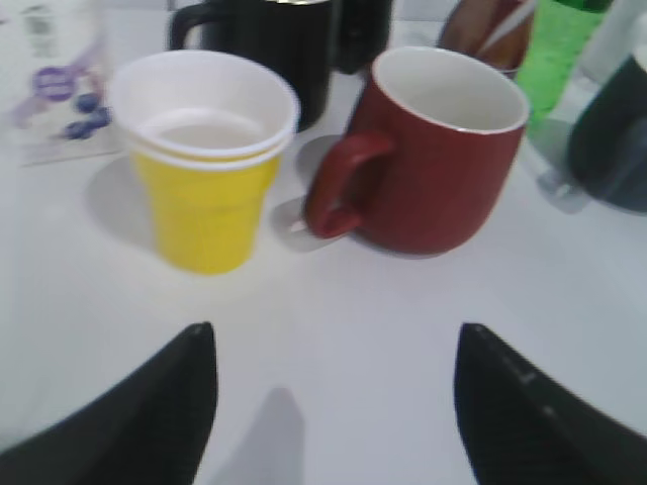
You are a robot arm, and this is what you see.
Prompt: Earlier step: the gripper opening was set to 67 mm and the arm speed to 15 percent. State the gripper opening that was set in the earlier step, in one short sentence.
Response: The gripper opening was set to 67 mm.

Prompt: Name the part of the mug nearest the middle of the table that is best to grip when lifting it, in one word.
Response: Handle

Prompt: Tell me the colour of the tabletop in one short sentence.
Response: The tabletop is white.

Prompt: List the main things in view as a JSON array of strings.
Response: ["yellow and white cup", "dark red mug", "black mug", "green object", "dark object at the right edge", "white item with purple markings", "black gripper fingers", "white table"]

Prompt: The yellow cup @ x=204, y=163 is how far from the camera? Measure in centimetres. Just the number.
Response: 17.9

